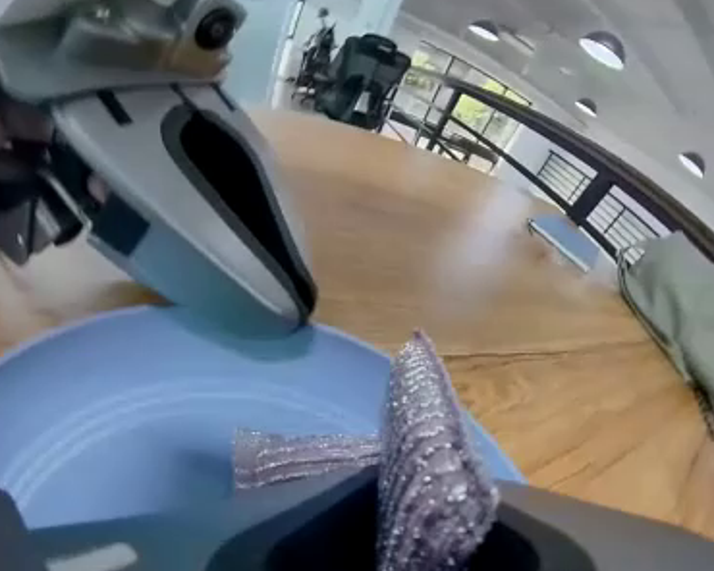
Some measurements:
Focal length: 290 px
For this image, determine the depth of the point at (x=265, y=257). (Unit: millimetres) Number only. 103
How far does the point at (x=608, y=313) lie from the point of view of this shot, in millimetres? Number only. 331
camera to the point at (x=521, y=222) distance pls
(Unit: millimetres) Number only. 458
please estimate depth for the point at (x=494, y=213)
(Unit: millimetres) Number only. 439
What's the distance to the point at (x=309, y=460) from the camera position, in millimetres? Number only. 114
